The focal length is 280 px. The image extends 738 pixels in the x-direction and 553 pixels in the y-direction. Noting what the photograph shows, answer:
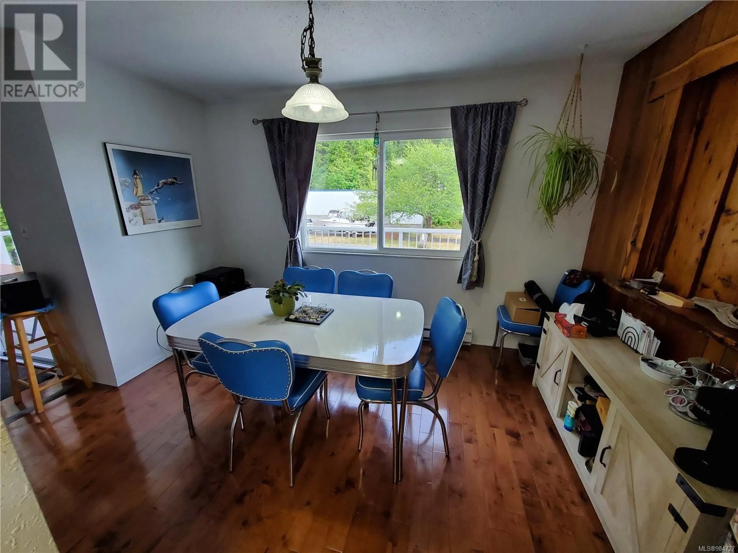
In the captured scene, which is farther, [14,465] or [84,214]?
[84,214]

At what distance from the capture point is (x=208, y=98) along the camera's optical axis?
2.96 m

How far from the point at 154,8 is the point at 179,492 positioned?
2605mm

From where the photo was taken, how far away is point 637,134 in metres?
1.99

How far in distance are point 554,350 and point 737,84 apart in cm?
165

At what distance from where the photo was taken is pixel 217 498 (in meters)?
1.46

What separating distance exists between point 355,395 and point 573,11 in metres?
2.78

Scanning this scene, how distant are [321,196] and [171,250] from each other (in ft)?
5.15

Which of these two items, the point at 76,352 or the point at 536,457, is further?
the point at 76,352

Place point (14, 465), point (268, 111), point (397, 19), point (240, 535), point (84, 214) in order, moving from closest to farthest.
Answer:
point (14, 465) → point (240, 535) → point (397, 19) → point (84, 214) → point (268, 111)

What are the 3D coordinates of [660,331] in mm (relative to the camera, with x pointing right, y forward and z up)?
(1723, 1682, -326)

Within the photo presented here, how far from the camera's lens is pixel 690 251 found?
1565 millimetres

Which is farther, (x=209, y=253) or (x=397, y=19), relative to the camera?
(x=209, y=253)

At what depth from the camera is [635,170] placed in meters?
1.98

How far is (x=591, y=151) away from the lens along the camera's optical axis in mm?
2119

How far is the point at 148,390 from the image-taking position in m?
2.30

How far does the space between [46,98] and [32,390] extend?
1.97 metres

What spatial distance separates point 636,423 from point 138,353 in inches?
133

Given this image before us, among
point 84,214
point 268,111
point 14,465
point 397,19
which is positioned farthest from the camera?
point 268,111

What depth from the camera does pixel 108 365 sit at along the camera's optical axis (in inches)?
90.5

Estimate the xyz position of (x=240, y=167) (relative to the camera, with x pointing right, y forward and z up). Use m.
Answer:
(-1.43, 3.17, 1.22)

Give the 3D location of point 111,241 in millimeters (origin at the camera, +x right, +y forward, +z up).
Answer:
(-2026, 2238, 277)

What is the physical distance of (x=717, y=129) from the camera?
4.85 feet
